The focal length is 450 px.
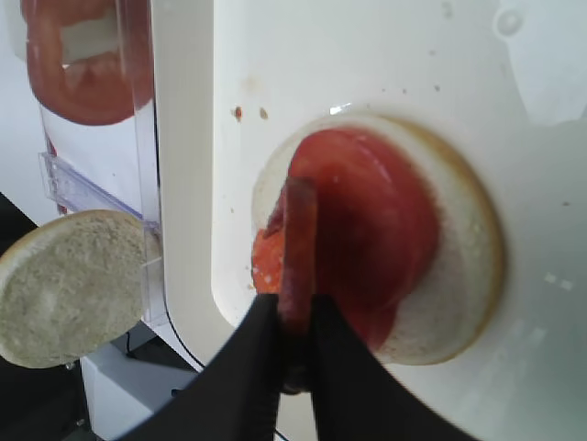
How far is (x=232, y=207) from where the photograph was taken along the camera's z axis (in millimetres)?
215

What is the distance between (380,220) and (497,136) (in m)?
0.039

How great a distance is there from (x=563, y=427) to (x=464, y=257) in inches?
2.55

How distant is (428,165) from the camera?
126 millimetres

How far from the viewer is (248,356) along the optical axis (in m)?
0.085

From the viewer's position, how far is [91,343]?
26.3 centimetres

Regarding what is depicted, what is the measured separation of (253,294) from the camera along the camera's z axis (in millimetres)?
226

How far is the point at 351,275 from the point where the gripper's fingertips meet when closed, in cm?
3.0

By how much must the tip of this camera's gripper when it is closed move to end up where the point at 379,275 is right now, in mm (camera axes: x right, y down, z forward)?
(25, -12, 14)

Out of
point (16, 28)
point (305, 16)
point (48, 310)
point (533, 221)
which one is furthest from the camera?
point (48, 310)

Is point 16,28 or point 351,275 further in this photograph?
point 16,28

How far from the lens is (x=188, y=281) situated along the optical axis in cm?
23.7

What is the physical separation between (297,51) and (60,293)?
174 millimetres

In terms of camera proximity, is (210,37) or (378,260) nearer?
(378,260)

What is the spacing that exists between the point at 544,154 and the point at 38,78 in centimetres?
18.5

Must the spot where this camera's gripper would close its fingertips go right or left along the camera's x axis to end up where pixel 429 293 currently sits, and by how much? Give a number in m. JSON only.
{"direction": "right", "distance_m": 0.041}

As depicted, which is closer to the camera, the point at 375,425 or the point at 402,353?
the point at 375,425

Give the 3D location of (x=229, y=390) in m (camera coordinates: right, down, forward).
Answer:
(-0.011, 0.030, 0.074)

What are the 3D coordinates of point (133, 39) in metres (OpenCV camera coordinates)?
(-0.066, -0.068, 0.183)

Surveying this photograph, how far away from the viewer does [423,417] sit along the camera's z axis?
66 mm

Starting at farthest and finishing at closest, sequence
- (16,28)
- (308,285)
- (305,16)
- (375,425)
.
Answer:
(16,28), (305,16), (308,285), (375,425)

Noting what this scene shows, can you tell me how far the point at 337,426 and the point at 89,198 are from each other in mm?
295

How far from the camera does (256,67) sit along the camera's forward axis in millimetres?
176

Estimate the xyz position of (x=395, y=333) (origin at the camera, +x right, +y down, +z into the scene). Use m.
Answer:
(0.034, 0.043, 0.152)

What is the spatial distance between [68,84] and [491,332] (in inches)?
7.44

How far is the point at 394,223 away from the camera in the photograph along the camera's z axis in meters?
0.125

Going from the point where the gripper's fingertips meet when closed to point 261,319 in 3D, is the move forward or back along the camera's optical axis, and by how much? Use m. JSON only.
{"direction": "back", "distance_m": 0.019}
